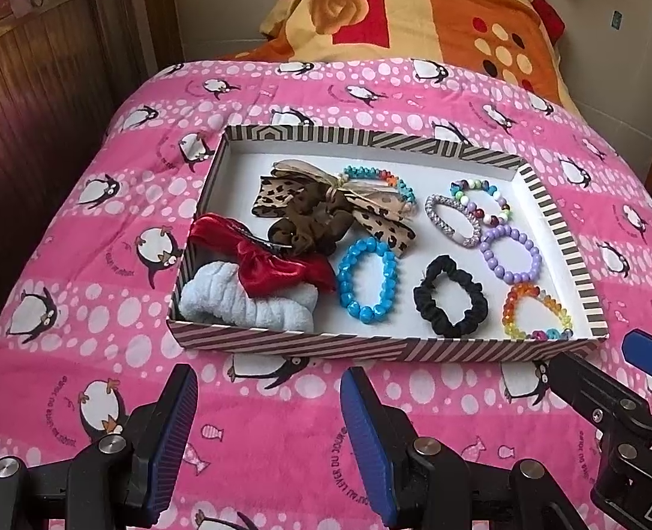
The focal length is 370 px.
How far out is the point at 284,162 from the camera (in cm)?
30.3

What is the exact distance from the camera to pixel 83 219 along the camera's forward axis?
28.3cm

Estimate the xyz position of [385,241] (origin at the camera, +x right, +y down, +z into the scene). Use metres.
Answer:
(0.048, -0.019, 0.294)

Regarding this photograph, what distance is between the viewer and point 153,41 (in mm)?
597

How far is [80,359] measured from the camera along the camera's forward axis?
0.692ft

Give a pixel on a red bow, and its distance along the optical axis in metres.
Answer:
(266, 262), 0.240 metres

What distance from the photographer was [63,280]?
245 mm

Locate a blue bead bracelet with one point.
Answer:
[368,280]

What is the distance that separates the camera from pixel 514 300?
0.905 ft

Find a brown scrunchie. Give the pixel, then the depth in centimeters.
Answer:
(320, 220), 29.7 centimeters

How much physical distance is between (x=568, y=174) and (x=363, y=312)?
380 millimetres

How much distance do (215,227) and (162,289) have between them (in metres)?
0.06

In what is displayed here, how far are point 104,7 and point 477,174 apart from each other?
637 millimetres

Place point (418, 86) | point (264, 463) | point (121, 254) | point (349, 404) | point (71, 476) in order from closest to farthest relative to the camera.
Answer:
1. point (71, 476)
2. point (349, 404)
3. point (264, 463)
4. point (121, 254)
5. point (418, 86)

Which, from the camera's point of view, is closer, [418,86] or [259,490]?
[259,490]

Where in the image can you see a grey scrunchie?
(248, 307)

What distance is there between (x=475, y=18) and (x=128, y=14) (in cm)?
62.9

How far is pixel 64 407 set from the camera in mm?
188

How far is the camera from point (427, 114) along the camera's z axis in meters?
0.43

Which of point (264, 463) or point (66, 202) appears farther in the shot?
point (66, 202)

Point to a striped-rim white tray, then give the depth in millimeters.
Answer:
(392, 347), 219 millimeters

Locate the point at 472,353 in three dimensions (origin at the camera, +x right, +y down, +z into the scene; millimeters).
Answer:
(100, 57, 231)

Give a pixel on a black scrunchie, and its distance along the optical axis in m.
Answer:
(450, 296), 0.278 m
